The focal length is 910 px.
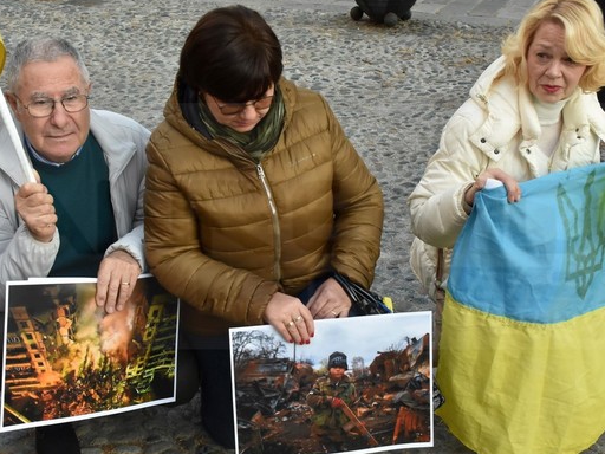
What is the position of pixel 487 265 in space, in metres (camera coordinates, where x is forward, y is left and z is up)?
(2.67, -0.54, -0.11)

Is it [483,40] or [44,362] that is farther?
[483,40]

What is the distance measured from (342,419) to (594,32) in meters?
1.40

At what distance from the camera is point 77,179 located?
2748 millimetres

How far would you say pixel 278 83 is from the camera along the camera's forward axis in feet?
8.60

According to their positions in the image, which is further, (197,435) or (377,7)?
(377,7)

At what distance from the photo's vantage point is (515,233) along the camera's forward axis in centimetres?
263

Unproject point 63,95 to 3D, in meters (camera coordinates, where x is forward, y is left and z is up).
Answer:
(2.53, 0.67, 0.37)

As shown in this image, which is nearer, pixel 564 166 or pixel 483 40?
pixel 564 166

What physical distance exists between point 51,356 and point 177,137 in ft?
2.41

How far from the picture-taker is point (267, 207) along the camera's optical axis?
2.64 meters

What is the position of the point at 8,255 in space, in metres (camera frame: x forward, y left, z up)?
(2.58, 0.83, -0.08)

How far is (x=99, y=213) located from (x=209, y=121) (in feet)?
1.67

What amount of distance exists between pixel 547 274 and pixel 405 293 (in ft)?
4.84

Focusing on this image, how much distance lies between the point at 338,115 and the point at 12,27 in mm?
3897

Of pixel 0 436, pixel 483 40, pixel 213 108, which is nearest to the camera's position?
pixel 213 108

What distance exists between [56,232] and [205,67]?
0.64 metres

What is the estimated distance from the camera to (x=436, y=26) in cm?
947

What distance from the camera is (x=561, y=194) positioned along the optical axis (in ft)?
8.70

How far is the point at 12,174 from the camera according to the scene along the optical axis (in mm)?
2612

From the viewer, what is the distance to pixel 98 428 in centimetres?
309

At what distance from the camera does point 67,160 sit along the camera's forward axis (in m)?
2.70

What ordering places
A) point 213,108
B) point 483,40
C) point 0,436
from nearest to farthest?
point 213,108 → point 0,436 → point 483,40
